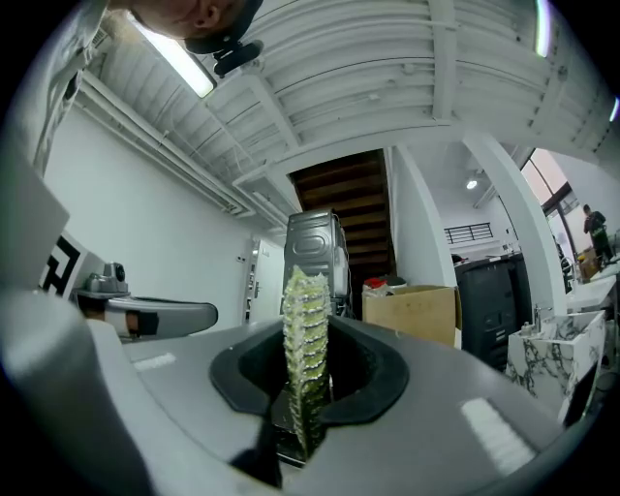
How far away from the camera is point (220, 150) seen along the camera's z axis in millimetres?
1640

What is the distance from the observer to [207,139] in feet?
4.724

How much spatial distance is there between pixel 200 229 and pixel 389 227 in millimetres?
2952

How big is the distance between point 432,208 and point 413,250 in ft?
1.963

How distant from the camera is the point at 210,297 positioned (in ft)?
6.331

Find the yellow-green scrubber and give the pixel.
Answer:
[306, 325]

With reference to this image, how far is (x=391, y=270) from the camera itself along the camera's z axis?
245.7 centimetres

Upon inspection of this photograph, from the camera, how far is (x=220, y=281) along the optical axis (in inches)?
85.19

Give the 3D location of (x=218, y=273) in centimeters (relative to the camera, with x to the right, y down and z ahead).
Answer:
(-156.4, 50.5, 214.9)

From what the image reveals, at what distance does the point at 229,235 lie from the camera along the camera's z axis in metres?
2.467

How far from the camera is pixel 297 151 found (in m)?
1.507

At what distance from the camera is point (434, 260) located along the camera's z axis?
92.6 centimetres

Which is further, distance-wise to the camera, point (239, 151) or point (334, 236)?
point (239, 151)

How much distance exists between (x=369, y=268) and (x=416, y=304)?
218.9cm

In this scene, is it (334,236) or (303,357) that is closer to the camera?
(303,357)

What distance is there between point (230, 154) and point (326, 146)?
4.501ft

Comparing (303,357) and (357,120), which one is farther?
(357,120)

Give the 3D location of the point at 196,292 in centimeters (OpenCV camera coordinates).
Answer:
(-169.2, 70.9, 173.0)
